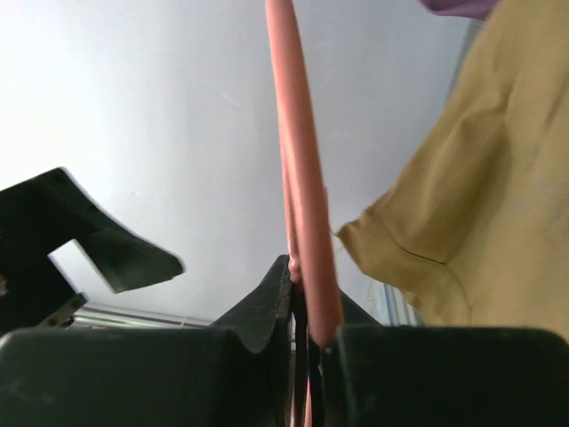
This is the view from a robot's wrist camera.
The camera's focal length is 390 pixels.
| pixel 186,60 camera distance | 513 millimeters |
| pixel 315,24 camera distance | 469 millimeters |
| pixel 212,40 camera distance | 495 millimeters |
| pixel 25,243 camera distance | 273 millimeters |
| pixel 210,20 camera distance | 484 millimeters |
